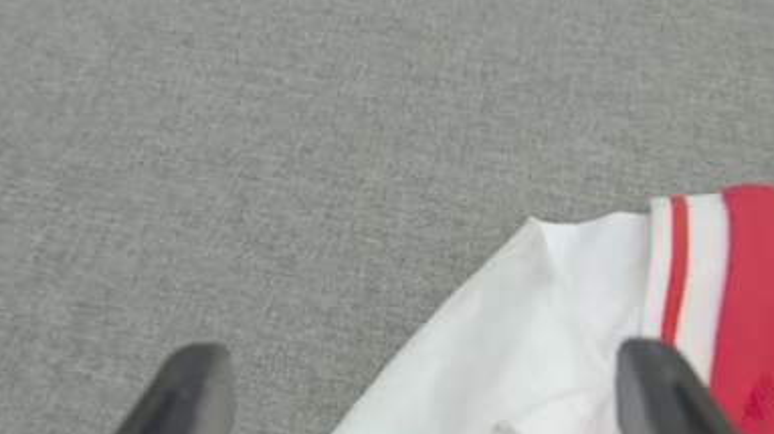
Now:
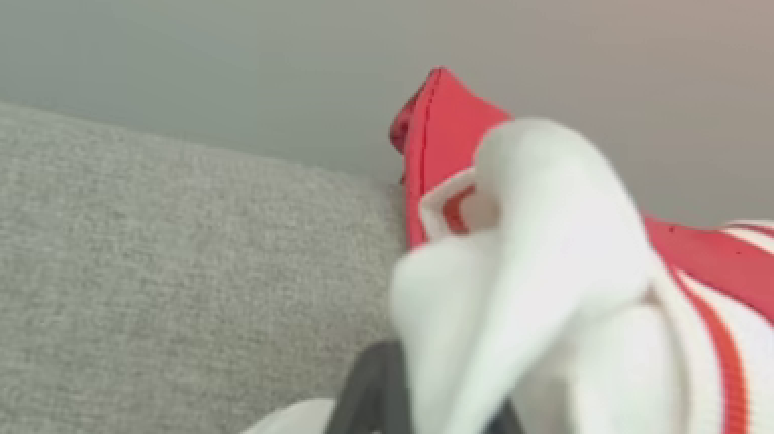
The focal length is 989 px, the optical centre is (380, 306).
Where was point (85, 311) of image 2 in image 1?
out of view
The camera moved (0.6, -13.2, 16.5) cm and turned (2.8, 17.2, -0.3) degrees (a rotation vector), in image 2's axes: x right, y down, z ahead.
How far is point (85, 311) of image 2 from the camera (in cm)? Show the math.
In image 1: out of view, so can't triangulate
Estimated depth ≈ 18.7 cm
